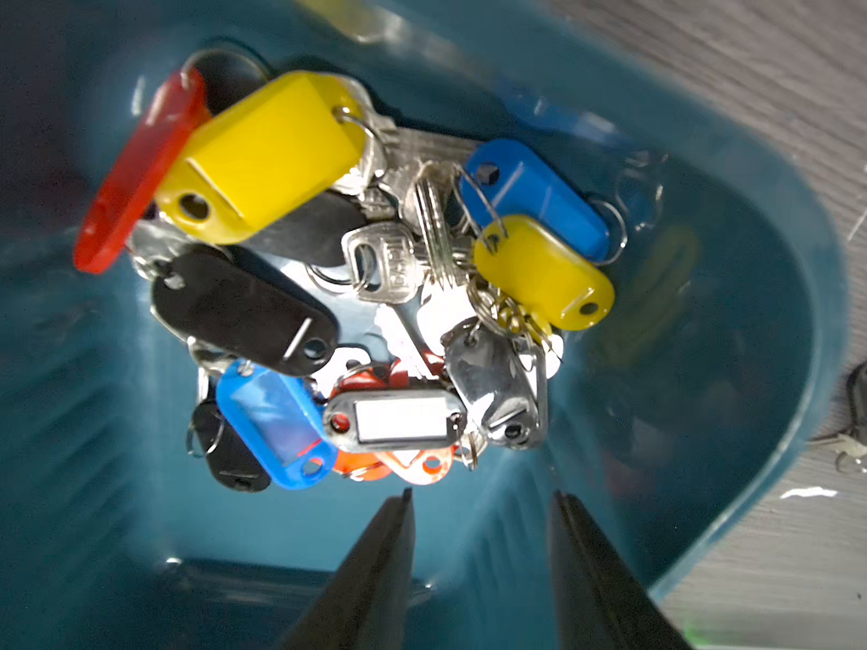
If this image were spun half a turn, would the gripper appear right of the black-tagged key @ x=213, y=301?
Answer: no
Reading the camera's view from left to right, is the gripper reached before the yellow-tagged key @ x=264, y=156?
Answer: no
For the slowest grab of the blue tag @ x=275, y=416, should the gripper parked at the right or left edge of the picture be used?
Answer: right
